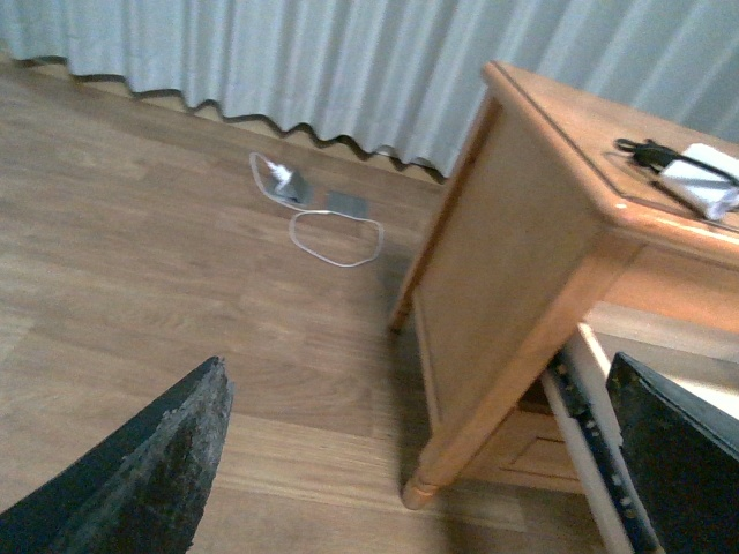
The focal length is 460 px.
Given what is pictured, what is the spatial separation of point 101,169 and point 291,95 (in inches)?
26.16

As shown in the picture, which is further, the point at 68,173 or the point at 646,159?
the point at 68,173

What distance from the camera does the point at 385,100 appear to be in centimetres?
155.9

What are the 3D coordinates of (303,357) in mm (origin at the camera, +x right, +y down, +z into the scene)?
(-121, 134, 842)

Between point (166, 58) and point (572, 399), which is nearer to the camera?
point (572, 399)

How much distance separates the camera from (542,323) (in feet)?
1.36

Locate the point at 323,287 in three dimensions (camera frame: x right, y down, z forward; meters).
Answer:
(-0.101, 0.009, 1.018)

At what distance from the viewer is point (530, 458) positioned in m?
0.56

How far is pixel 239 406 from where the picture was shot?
2.373 feet

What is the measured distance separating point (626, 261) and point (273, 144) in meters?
1.38

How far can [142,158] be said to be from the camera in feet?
4.04

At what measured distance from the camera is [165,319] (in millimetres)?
820

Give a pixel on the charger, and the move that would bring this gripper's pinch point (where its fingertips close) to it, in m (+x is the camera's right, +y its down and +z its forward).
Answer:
(693,178), offset (0.228, -0.096, 0.234)

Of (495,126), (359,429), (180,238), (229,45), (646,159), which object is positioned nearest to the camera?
(646,159)

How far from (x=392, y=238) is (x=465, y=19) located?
0.73 metres

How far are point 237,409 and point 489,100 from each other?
59.2 cm

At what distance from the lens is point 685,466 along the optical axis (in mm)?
78

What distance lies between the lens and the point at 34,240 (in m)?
0.88
